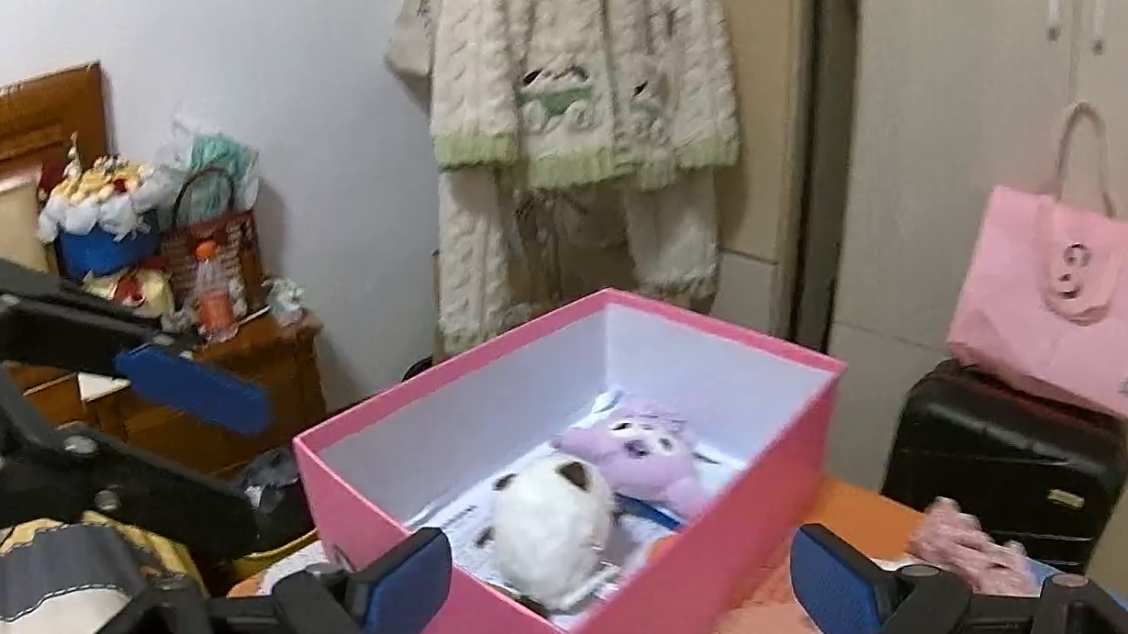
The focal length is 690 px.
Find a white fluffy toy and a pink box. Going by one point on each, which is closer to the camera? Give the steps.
White fluffy toy: at (554, 509), depth ≈ 37.7 cm
Pink box: at (411, 447), depth ≈ 42.7 cm
Comparison: 37.7 < 42.7
Closer to the camera: white fluffy toy
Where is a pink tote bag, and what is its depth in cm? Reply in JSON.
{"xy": [1069, 298], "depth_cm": 79.4}
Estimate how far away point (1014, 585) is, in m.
0.343
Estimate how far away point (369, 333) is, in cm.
165.5
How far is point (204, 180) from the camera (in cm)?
112.5
